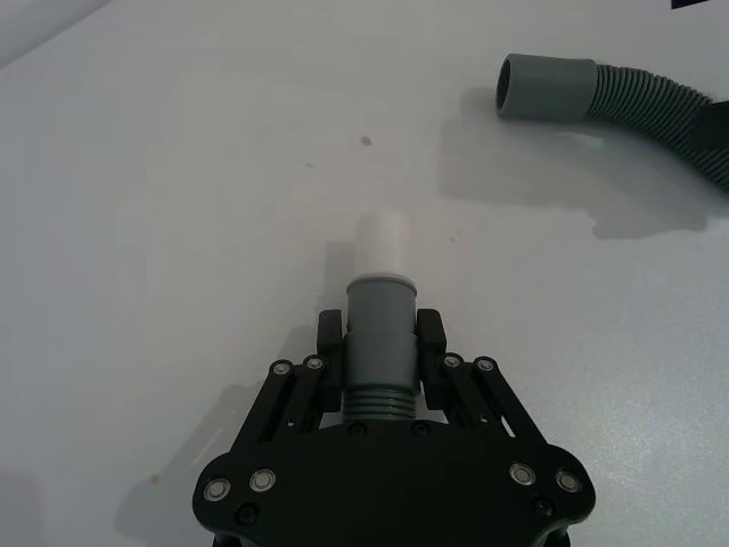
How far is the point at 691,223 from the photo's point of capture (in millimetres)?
203

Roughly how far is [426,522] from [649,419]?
0.117 m

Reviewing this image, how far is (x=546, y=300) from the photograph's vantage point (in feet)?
0.583

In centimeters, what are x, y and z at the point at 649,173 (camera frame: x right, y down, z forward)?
(13.9, -4.9, 21.6)

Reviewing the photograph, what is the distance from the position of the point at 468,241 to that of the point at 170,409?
0.428 ft

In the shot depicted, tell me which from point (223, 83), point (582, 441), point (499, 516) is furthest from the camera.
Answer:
point (223, 83)

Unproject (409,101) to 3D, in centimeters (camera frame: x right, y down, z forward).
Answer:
(2.3, -8.5, 22.1)

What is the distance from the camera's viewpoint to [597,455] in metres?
0.151

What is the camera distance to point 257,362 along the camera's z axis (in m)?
0.163

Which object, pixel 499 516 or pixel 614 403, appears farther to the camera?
pixel 614 403

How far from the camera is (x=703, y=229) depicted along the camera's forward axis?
202 millimetres

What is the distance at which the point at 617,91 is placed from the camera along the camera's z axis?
20.7cm

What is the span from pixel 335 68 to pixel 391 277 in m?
0.131

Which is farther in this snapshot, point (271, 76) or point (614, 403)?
point (271, 76)

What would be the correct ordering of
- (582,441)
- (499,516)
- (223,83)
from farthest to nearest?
(223,83), (582,441), (499,516)

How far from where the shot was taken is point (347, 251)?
0.615ft

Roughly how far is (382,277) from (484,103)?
120 millimetres

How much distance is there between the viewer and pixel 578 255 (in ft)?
0.621

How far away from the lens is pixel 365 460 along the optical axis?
0.318ft

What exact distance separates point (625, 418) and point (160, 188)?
0.206 metres

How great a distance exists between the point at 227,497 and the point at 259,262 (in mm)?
105

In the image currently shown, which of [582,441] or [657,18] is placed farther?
[657,18]

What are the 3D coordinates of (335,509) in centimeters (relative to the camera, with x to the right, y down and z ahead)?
(-0.5, 4.6, 8.7)
